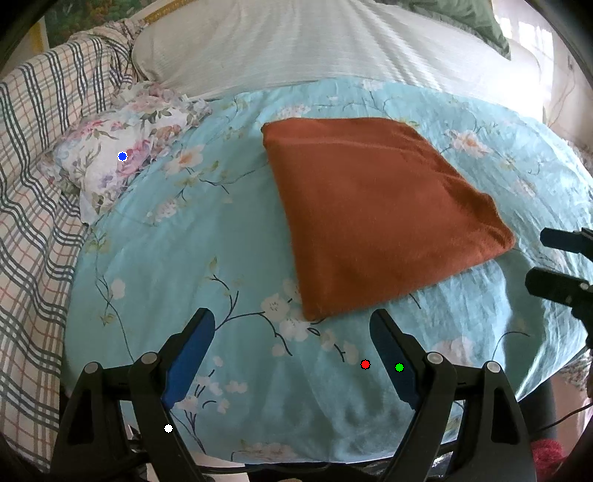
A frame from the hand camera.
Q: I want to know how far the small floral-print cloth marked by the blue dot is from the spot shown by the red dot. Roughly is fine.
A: Roughly 548 millimeters
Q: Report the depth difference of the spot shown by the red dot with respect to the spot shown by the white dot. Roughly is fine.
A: Roughly 112 millimeters
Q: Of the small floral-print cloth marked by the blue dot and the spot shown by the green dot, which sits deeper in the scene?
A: The small floral-print cloth marked by the blue dot
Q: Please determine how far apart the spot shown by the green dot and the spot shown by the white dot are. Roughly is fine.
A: Roughly 85 millimeters
